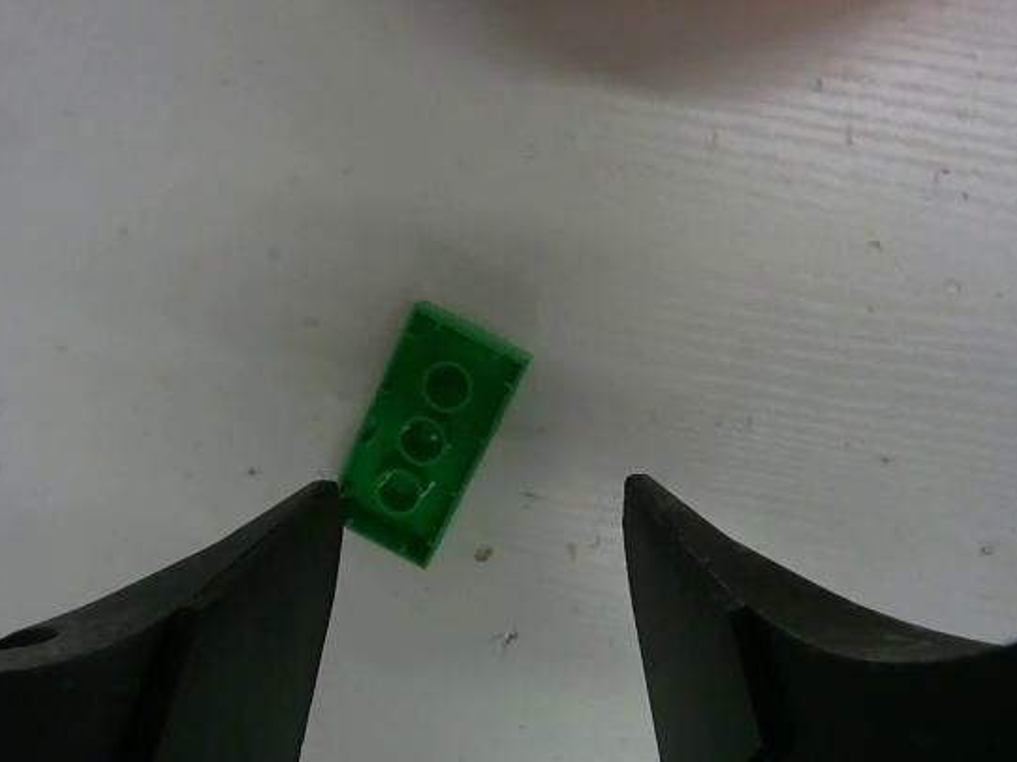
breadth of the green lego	31 millimetres
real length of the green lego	65 millimetres
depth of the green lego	189 millimetres
